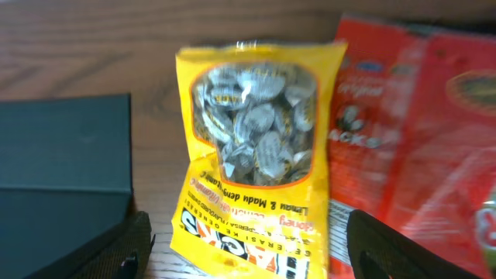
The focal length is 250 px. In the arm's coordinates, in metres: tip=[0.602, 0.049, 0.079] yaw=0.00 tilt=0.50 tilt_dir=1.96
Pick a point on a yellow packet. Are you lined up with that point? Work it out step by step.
Yellow packet: at (250, 217)
Spot straight below the gripper: (262, 204)
Error right in the image ≈ -0.007 m
Error up in the image ≈ -0.008 m
Image right, in the arm's axes = (cos(yaw), sin(yaw)) = (cos(0.00), sin(0.00)) = (1.000, 0.000)
Image up, in the arm's axes = (-sin(yaw), cos(yaw)) = (0.000, 1.000)
Move = error right * image right + error up * image up = -0.007 * (1.000, 0.000) + (-0.008) * (0.000, 1.000) = (-0.007, -0.008) m
Goal = tip + move = (0.602, 0.049) + (-0.007, -0.008) = (0.595, 0.041) m
Distance to move = sqrt((-0.007)^2 + (-0.008)^2) = 0.011 m
Lined up (within 0.02 m)? 0.011 < 0.02, so yes
